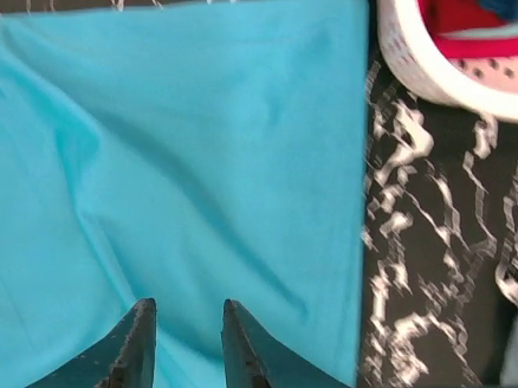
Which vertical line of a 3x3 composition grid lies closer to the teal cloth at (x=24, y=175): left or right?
Left.

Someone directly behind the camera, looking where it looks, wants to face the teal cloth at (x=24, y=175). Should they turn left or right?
Left.

